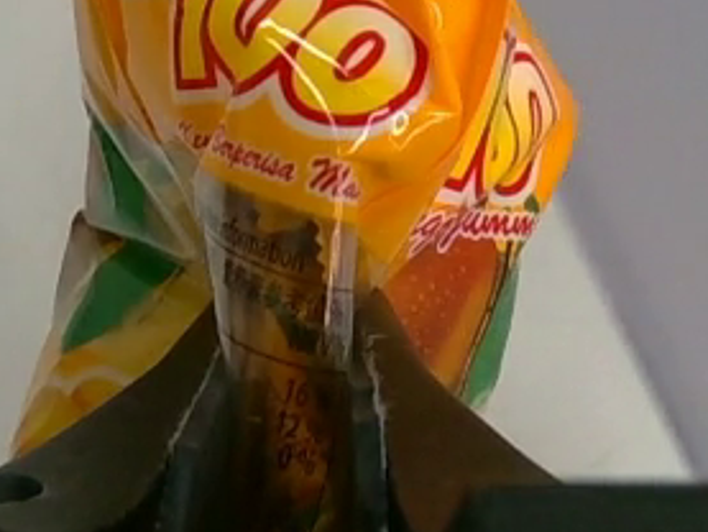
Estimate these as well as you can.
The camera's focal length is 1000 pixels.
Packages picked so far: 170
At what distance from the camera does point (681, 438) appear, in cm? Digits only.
66.4
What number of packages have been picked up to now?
170 packages.
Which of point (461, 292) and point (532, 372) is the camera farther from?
point (532, 372)
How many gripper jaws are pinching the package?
Two.
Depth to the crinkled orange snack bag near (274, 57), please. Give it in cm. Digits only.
12.0
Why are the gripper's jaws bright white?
They aren't; they're dark.
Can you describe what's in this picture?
A shiny, crinkled plastic food package in orange, yellow and green is held between the dark jaws of a gripper, against a pale background.
